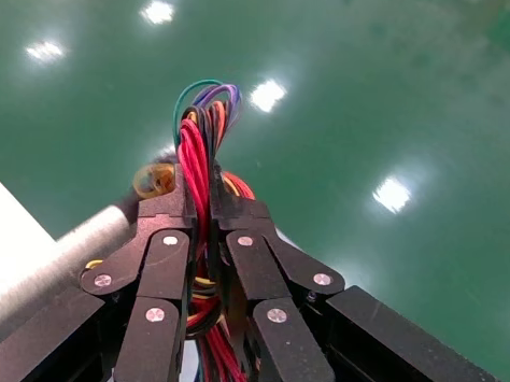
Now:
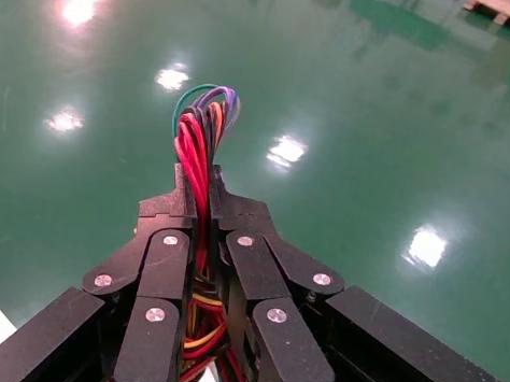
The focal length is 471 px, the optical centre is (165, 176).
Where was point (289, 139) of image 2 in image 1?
[274, 77]
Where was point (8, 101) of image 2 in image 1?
out of view
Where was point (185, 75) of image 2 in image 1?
[174, 8]
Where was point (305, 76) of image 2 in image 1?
[293, 16]
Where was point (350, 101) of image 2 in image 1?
[335, 44]
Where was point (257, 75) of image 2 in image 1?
[246, 12]
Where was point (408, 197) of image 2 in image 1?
[380, 139]
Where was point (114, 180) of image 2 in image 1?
[103, 106]
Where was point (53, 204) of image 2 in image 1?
[43, 126]
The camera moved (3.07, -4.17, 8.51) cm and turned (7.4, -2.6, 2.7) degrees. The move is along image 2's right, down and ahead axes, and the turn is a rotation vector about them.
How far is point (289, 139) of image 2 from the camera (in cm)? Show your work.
Same point in image 1: (274, 77)
Lens distortion: small
With the camera's turn undone = (274, 77) rotated by (-7.4, 2.6, -2.7) degrees = (291, 133)
Shift in y = 133 - 139 = -6 px, too small to triangulate
Depth by eye: about 244.2 cm
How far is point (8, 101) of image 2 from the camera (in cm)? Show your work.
Same point in image 1: out of view, so can't triangulate
Depth by eye: about 206.1 cm
